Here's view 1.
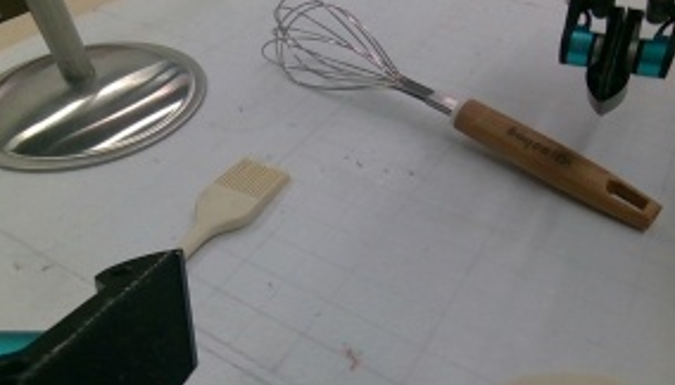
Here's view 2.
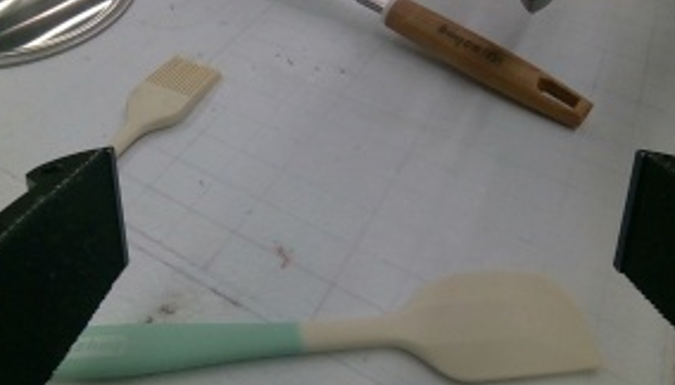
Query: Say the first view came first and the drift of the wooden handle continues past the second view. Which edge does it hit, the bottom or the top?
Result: the top
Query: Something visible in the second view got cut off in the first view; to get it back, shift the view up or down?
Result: down
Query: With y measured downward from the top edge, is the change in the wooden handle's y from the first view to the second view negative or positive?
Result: negative
